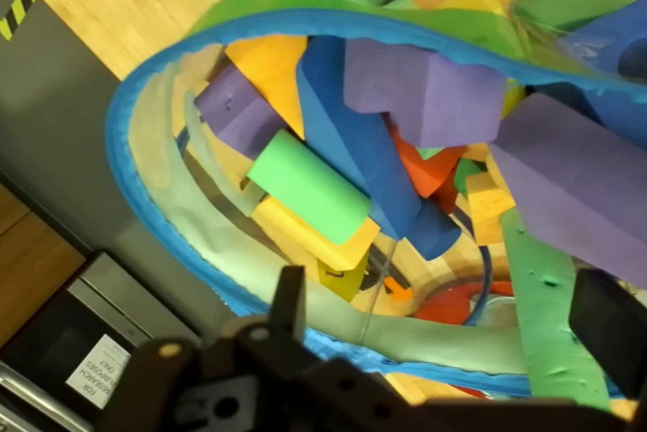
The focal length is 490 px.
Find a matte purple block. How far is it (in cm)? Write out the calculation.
Location: (245, 123)
Edge pixels: (216, 134), (260, 95)
Apparent size = sqrt((260 - 216)**2 + (134 - 95)**2) = 59 px
Physical size ~ 3.5 cm
Depth = focal length * physical size / apparent size = 490 * 3.5 / 59 = 29.1 cm
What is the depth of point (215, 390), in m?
0.109
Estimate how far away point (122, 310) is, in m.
2.456
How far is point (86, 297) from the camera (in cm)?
236.4
